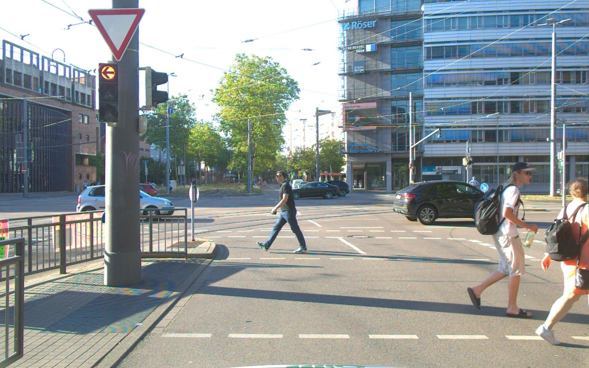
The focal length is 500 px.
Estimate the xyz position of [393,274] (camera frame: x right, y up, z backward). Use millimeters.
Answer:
(1591, -1501, -8400)

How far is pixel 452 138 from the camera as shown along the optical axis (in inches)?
2359

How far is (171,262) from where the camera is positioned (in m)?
9.39

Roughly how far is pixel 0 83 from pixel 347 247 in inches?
2755

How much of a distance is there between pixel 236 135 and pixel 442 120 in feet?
106

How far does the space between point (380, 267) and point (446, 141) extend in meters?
54.0

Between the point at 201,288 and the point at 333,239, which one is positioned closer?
the point at 201,288

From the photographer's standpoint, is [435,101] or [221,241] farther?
[435,101]

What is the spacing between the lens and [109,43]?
7227 millimetres

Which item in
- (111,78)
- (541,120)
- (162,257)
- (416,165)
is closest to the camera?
(111,78)

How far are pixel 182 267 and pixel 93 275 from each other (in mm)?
1507

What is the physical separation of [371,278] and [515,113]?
57.5 m

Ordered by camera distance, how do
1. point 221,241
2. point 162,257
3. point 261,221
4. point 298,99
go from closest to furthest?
1. point 162,257
2. point 221,241
3. point 261,221
4. point 298,99

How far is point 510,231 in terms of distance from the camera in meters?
5.78

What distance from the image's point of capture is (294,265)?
9.19 meters

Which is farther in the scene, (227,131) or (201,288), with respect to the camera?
(227,131)

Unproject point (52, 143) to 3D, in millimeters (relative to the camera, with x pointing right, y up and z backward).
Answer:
(-36119, 5176, -72572)

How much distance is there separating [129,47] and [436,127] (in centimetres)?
5656

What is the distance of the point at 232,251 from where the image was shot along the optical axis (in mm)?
11096

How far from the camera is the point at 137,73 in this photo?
7418 millimetres

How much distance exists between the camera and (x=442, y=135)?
6026 centimetres

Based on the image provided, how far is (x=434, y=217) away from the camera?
710 inches

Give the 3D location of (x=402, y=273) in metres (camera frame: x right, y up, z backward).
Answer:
(1.74, -1.48, -8.30)
